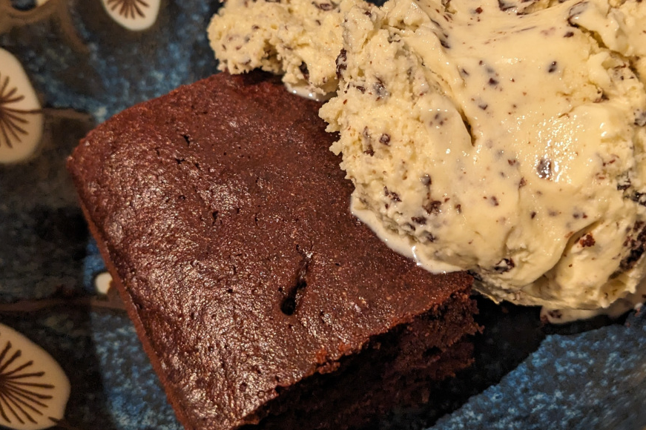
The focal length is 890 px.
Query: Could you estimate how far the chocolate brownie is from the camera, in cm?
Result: 15.0 centimetres.
